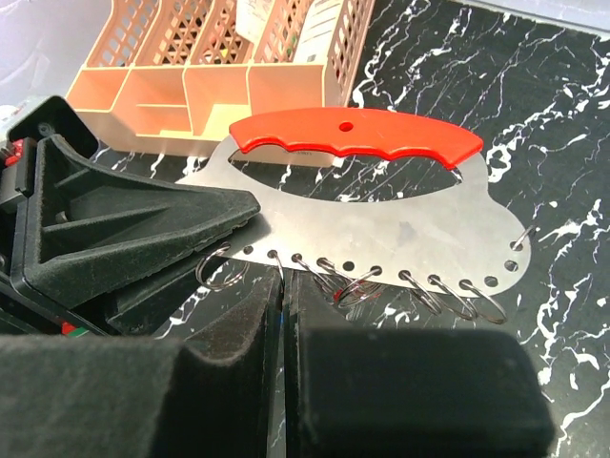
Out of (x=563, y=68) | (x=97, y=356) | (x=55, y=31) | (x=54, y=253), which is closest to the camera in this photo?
(x=97, y=356)

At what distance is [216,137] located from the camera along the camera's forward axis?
422 millimetres

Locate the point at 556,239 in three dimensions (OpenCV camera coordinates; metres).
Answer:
(0.218, 0.006, 0.323)

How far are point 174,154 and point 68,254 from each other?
368 millimetres

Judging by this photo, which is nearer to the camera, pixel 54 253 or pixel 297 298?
pixel 297 298

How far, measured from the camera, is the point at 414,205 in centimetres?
15.4

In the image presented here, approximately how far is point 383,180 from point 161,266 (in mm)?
291

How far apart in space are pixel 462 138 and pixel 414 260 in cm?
6.1

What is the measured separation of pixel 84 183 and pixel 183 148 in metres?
0.311

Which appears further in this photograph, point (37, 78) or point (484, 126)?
point (37, 78)

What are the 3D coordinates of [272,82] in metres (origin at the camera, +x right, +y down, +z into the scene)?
(-0.035, -0.157, 0.392)

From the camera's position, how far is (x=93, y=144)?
0.242 m

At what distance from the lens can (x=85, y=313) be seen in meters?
0.142

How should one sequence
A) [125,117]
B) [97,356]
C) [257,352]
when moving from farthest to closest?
1. [125,117]
2. [257,352]
3. [97,356]

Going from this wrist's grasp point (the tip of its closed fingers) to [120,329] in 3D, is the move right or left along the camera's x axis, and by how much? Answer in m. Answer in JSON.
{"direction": "left", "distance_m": 0.067}

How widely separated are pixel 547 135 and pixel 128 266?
15.29 inches

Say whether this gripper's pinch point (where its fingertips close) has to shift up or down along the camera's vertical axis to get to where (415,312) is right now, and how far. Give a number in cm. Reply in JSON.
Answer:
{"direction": "down", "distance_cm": 5.4}

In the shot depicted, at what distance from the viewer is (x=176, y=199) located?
156 mm

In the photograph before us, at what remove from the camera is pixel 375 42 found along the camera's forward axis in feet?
1.524

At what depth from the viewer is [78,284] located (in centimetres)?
13.0

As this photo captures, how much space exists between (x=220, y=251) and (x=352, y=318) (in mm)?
223

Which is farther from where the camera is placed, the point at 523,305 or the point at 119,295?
the point at 523,305

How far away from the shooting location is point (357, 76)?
1.482 ft

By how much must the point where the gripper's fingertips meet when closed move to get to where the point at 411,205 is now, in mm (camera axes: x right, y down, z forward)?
(51, -28, 5)

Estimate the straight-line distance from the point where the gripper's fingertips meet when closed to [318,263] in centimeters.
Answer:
1.4

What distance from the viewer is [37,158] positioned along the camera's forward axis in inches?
6.64

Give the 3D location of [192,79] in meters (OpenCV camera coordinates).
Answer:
(-0.126, -0.169, 0.414)
